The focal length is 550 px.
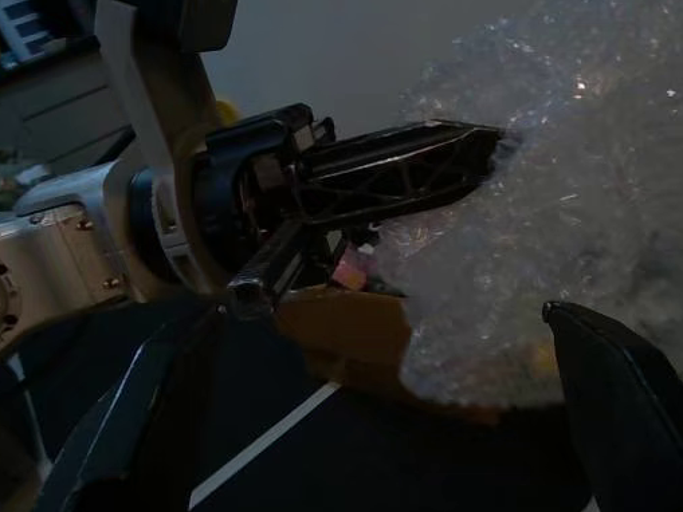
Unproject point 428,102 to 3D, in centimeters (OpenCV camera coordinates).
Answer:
(2.6, -4.5, 15.9)

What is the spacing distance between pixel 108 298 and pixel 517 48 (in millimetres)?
156

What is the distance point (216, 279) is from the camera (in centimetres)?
16.9

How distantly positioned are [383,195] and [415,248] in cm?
2.0

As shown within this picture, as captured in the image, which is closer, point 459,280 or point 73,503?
point 73,503

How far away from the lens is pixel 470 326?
15.3cm

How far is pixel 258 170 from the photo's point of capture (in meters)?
0.155

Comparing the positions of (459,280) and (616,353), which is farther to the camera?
(459,280)

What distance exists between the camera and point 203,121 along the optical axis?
168 millimetres

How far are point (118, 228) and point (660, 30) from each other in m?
0.163

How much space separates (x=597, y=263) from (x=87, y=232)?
6.24 inches

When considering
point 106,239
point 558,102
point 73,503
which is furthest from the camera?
point 106,239

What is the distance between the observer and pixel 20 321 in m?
0.197

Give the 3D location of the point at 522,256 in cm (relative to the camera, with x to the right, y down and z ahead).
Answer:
(4.7, 0.0, 14.1)

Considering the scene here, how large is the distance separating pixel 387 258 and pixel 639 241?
0.224ft

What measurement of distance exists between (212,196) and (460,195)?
0.227 feet

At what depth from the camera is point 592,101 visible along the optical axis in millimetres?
127

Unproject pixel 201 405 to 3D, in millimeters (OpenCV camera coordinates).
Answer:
(-23, 25, 92)

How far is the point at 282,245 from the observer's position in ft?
0.478

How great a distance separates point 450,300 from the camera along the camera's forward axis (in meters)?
0.157

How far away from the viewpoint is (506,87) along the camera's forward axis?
0.139 metres

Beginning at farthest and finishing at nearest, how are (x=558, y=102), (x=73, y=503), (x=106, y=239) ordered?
1. (x=106, y=239)
2. (x=558, y=102)
3. (x=73, y=503)

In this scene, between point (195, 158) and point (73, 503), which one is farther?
point (195, 158)
